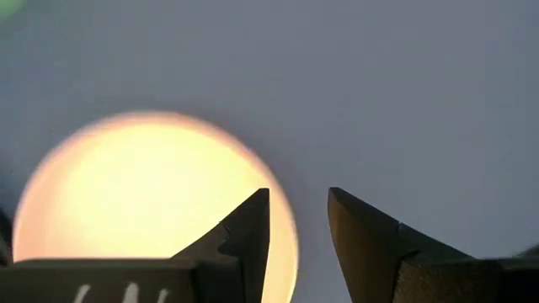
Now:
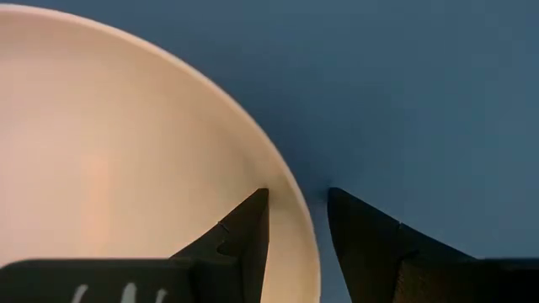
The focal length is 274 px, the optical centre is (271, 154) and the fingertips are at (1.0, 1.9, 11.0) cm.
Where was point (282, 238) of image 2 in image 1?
[281, 239]
